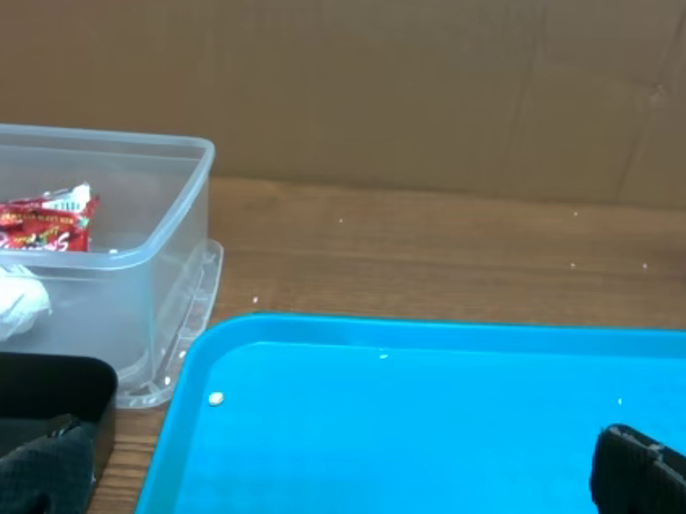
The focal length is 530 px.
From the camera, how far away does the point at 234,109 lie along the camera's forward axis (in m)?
0.574

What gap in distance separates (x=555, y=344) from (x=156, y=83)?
0.468 meters

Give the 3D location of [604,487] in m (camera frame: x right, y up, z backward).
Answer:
(0.046, -0.041, -0.092)

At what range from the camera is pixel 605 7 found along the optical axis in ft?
1.704

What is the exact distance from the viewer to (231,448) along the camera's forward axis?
28.5cm

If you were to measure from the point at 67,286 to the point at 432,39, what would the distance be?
0.427m

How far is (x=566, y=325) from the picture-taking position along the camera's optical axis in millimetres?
412

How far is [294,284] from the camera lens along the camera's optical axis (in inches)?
17.01

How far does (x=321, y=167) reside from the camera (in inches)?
23.86

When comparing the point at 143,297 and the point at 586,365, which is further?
the point at 586,365

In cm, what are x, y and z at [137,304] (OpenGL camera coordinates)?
(-10.7, -2.5, -27.4)

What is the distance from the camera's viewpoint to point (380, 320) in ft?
1.223

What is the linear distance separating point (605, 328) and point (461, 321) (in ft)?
0.342

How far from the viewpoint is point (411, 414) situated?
1.040 ft

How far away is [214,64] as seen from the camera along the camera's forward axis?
551 millimetres

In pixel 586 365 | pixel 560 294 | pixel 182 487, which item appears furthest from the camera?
pixel 560 294

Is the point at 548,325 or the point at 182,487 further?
the point at 548,325

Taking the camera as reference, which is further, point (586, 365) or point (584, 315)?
point (584, 315)

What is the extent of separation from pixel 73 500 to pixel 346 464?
0.689ft

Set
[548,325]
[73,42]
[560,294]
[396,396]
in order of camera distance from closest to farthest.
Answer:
[396,396]
[548,325]
[560,294]
[73,42]

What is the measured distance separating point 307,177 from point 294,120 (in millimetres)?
67

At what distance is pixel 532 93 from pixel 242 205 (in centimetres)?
33.0

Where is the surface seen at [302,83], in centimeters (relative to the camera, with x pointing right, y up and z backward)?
(-4.3, 18.4, -56.0)
